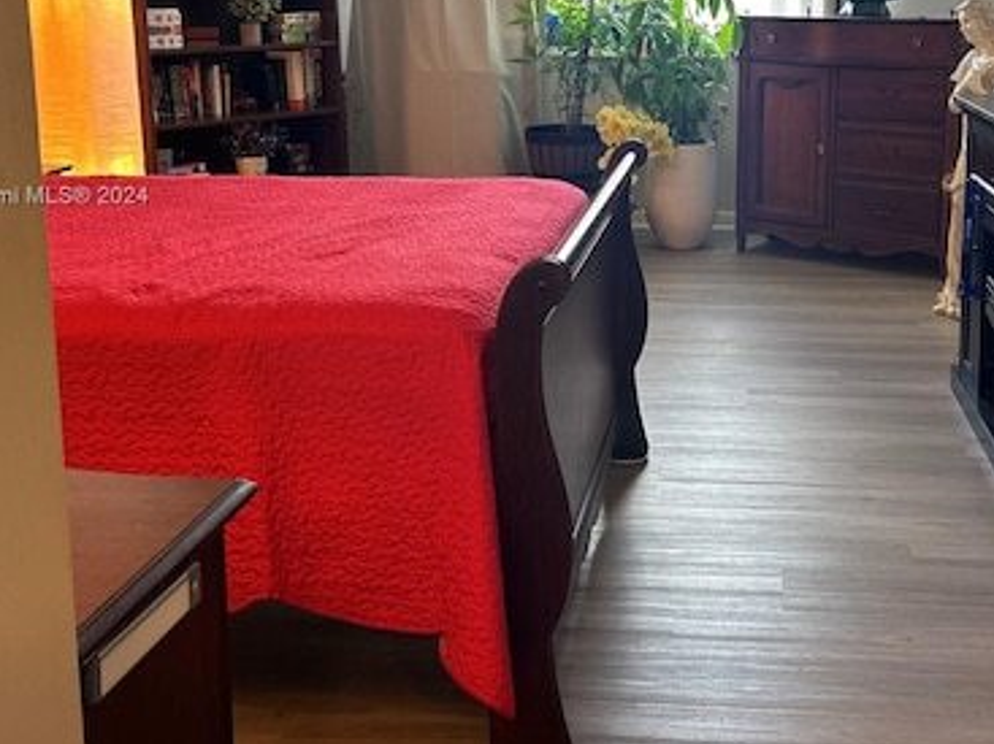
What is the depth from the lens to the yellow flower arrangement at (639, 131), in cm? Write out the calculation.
Edges: (597, 135), (671, 135)
Real size across the line of sight: about 31.1 cm
Size in pixels = 671 - 597 = 74 px
Focal length: about 1290 px
Depth = focal length * real size / size in pixels = 1290 * 31.1 / 74 = 542.1 cm
